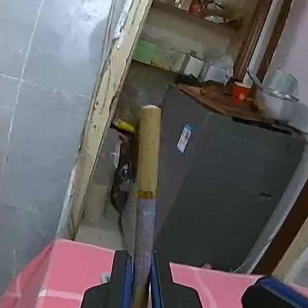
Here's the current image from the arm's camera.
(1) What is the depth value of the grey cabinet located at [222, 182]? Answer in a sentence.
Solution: The range from the camera to the grey cabinet located at [222, 182] is 1.173 m.
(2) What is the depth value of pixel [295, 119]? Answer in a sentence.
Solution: The range from the camera to pixel [295, 119] is 1.346 m.
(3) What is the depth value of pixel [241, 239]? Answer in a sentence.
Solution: The range from the camera to pixel [241, 239] is 1.324 m.
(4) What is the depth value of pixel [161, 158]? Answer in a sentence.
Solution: The range from the camera to pixel [161, 158] is 1.348 m.
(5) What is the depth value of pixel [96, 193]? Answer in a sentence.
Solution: The range from the camera to pixel [96, 193] is 1.678 m.
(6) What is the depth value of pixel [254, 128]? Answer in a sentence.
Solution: The range from the camera to pixel [254, 128] is 1.122 m.
